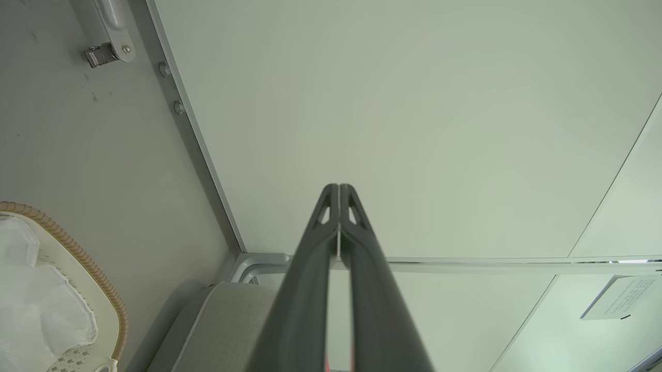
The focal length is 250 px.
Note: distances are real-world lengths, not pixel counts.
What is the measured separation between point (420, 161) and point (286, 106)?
1.221 feet

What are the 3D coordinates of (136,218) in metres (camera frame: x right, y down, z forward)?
(-0.445, 0.096, 0.556)

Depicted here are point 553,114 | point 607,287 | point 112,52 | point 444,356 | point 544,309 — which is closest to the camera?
point 112,52

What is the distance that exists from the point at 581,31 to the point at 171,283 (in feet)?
3.58

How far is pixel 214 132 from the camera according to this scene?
669 millimetres

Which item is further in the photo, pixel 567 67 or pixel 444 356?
pixel 444 356

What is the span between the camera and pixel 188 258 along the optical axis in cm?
72.0

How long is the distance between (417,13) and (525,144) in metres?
0.40

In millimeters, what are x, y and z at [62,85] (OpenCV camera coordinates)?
(-470, -160, 408)

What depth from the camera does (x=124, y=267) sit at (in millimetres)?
519

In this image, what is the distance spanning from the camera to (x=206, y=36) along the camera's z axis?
545mm

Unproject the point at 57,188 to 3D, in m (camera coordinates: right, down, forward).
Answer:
(-0.466, 0.020, 0.399)

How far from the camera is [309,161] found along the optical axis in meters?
0.69

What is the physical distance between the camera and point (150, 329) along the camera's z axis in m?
0.57

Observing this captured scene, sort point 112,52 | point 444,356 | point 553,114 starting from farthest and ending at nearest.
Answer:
point 444,356 → point 553,114 → point 112,52

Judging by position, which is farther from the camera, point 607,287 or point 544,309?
point 544,309

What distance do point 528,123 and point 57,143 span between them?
0.94 metres

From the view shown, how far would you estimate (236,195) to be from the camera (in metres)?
0.78

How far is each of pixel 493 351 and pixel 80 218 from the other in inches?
60.30

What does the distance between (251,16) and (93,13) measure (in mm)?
300

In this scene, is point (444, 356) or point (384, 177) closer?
point (384, 177)

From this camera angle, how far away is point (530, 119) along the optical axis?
1.843ft

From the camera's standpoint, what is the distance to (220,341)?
56.9 centimetres
